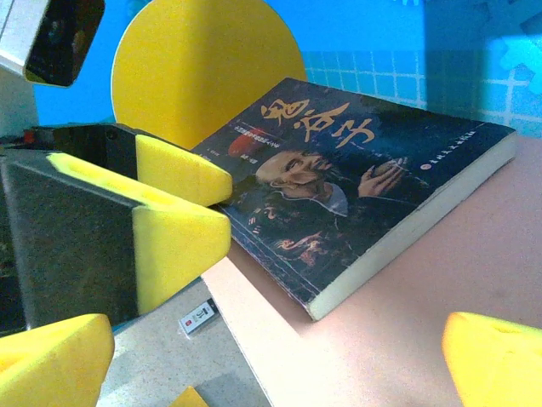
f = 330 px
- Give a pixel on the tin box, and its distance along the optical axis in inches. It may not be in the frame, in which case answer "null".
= null
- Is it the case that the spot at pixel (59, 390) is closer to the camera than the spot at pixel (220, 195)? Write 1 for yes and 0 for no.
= 1
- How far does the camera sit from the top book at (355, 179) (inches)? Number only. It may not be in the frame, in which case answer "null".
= 7.2
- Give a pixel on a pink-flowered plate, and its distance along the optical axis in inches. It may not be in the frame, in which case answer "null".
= null
